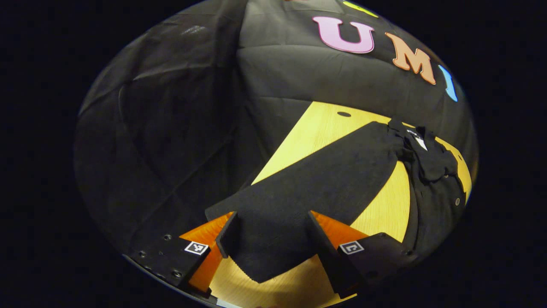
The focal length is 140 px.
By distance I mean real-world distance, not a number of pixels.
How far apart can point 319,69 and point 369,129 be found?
1.442 feet

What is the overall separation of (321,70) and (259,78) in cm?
32.9

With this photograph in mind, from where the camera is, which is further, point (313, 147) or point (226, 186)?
point (226, 186)

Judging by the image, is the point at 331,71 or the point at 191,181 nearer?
the point at 191,181

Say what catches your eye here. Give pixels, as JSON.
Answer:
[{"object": "sleeve", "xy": [324, 179]}]

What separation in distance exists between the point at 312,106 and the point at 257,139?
42.9cm

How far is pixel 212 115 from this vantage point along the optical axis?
470 mm

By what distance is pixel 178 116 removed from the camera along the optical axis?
0.33 metres

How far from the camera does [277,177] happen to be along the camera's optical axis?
188mm

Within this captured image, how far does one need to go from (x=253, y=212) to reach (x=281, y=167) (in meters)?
0.09

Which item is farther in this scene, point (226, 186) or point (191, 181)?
point (226, 186)

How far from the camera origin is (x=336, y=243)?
2.63 inches

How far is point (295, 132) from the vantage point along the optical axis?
0.31 m

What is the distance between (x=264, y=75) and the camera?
603 mm

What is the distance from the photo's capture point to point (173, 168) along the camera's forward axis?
0.34 metres

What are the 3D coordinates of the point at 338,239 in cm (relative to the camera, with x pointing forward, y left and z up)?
(7.1, -4.7, -6.8)

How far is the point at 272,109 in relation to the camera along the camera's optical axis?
2.366 ft

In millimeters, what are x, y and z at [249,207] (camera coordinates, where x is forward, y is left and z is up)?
(148, 28, -69)
